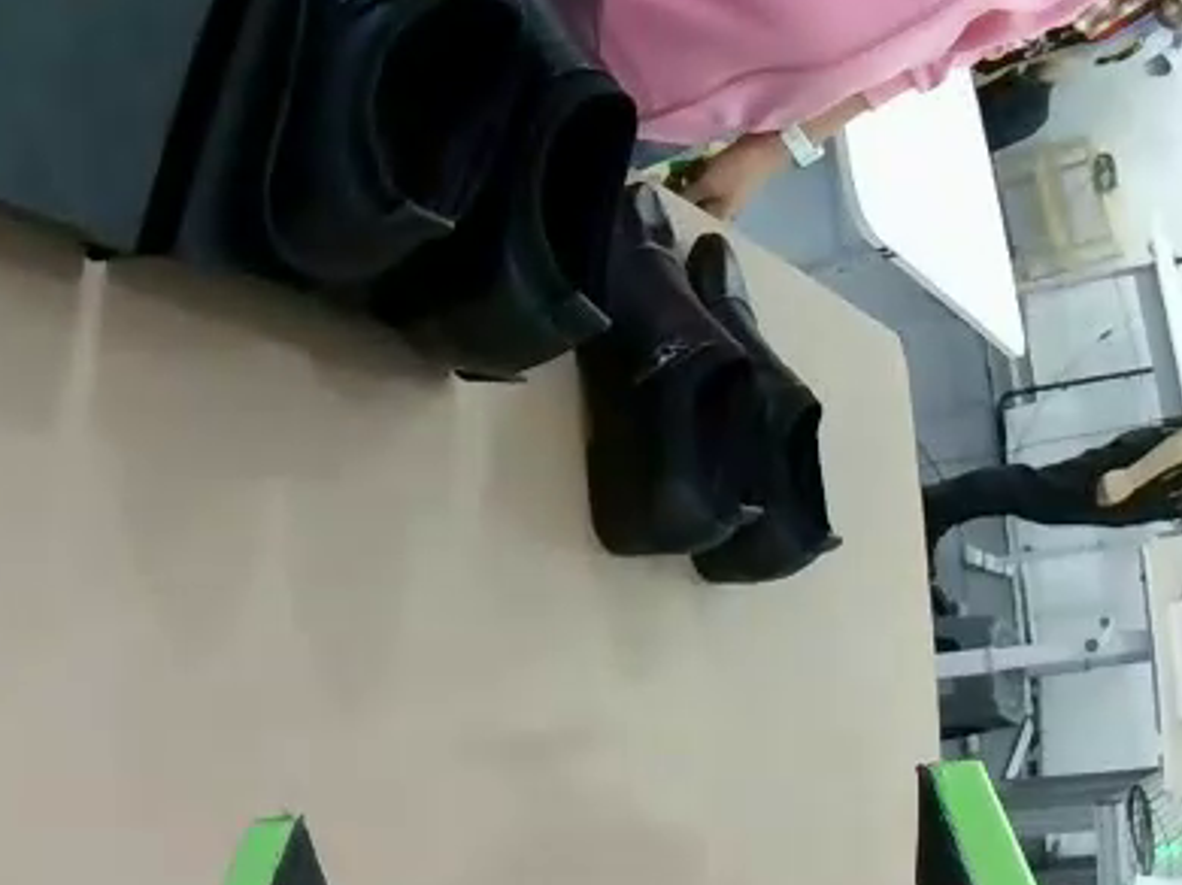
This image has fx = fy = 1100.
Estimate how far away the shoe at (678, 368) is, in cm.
72.2
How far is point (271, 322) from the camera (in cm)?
53.3
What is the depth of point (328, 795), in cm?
51.7
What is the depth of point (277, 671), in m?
0.506
